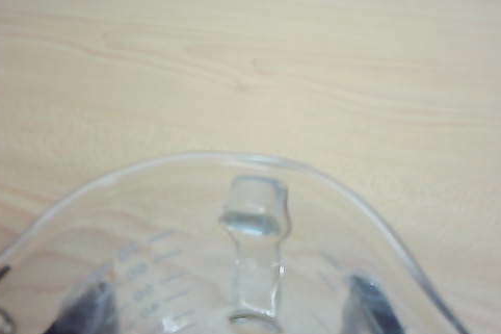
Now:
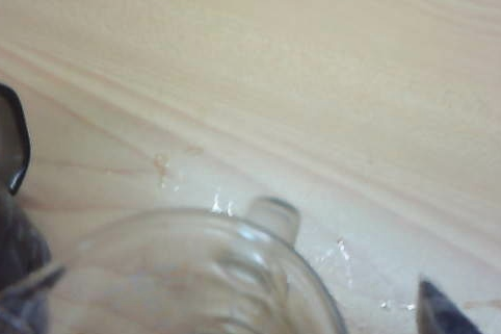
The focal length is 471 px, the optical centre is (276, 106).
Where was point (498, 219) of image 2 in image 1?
[432, 284]
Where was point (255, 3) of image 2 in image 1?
[194, 116]
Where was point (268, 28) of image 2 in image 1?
[208, 136]
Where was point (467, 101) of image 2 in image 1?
[391, 181]
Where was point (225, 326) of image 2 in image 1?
out of view
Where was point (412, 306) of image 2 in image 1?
on the gripper
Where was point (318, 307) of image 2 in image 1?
out of view
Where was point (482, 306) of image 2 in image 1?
out of view
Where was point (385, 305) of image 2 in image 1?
out of view
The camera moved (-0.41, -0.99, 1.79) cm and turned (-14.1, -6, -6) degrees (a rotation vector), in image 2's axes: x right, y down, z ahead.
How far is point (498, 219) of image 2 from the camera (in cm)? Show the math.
In image 1: (432, 284)
Lens distortion: small
With the camera's turn undone = (432, 284) rotated by (14.1, 6, 6) degrees = (464, 182)
Disparity in y = 182 - 219 = -37 px
Pixels from centre = 182 - 106 = 76 px
Depth = (focal length * move down - pixels from centre * move ahead) / disparity = (471 * (-0.99) - 76 * 1.79) / (-37) = (-466.29 - 136.04) / (-37) = -602.33 / (-37) = 16.3 cm
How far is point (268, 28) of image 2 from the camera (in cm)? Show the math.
In image 1: (208, 136)
Lens distortion: small
With the camera's turn undone = (208, 136) rotated by (14.1, 6, 6) degrees = (261, 15)
Disparity in y = 15 - 28 = -13 px
Pixels from centre = 15 - 106 = -91 px
Depth = (focal length * move down - pixels from centre * move ahead) / disparity = (471 * (-0.99) - (-91) * 1.79) / (-13) = (-466.29 - (-162.89)) / (-13) = -303.4 / (-13) = 23.3 cm
